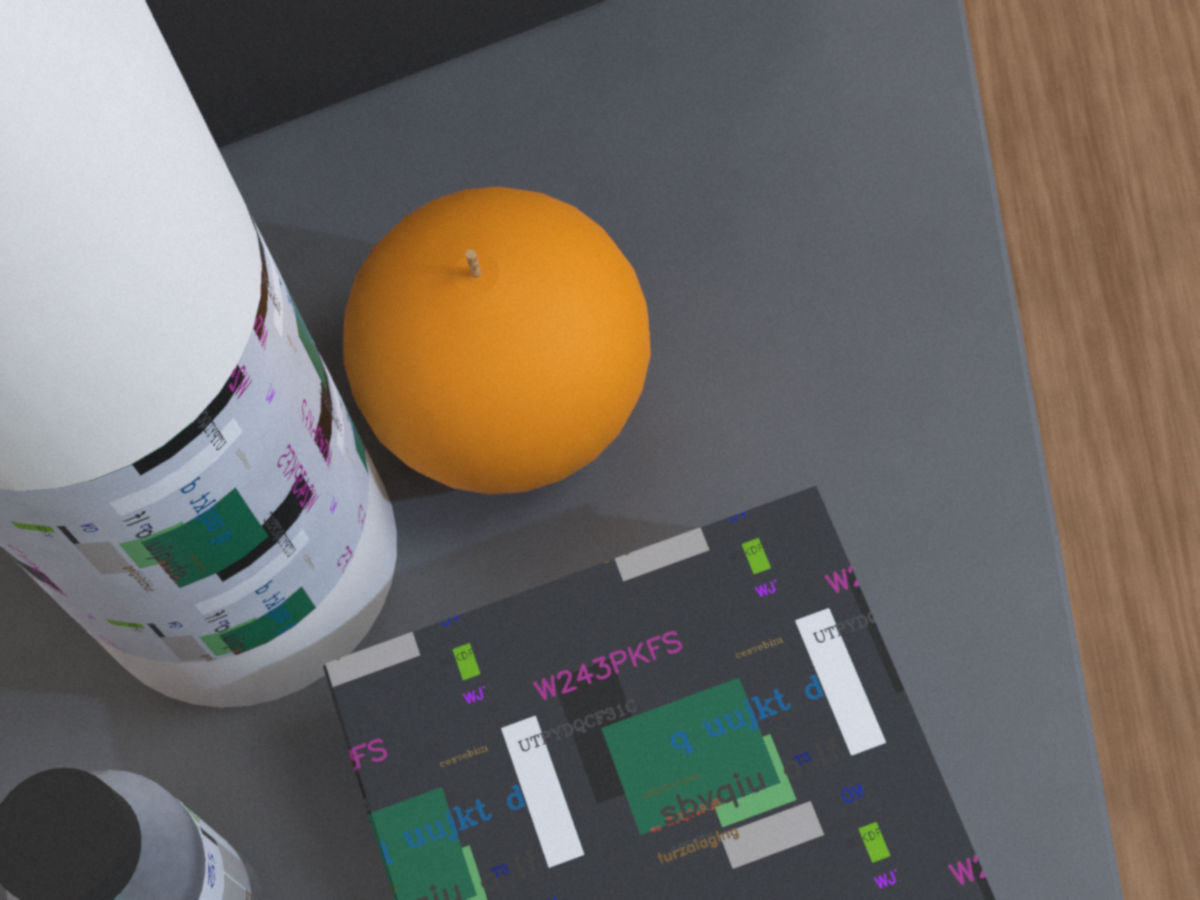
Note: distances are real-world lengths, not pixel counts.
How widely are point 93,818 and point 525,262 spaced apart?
0.171m

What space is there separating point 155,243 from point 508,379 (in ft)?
0.501

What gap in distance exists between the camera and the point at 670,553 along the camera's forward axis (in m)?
0.517

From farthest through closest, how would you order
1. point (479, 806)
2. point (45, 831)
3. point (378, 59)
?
point (378, 59)
point (479, 806)
point (45, 831)

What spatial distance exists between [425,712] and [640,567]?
0.065m

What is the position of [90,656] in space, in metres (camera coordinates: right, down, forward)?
(-0.140, 0.057, 0.559)

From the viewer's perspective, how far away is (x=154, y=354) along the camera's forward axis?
38.4 centimetres

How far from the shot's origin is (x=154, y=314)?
0.376 meters

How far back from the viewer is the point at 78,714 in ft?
1.812

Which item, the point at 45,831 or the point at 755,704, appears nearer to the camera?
the point at 45,831

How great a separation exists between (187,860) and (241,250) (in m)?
0.146

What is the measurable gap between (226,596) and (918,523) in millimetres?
190

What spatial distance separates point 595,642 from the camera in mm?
510

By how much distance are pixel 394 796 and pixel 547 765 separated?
3.8cm

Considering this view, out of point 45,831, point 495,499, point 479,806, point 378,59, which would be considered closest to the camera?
point 45,831

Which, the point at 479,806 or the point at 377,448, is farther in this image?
the point at 377,448

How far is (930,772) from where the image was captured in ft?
1.604

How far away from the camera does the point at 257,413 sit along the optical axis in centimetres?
43.3

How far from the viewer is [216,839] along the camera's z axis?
1.625ft

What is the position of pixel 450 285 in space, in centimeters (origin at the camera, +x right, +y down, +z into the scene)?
(-3.7, -4.1, 50.9)

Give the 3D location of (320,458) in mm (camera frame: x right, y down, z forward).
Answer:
(-66, 2, 477)

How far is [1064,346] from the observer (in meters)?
1.552

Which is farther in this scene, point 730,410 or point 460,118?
point 460,118
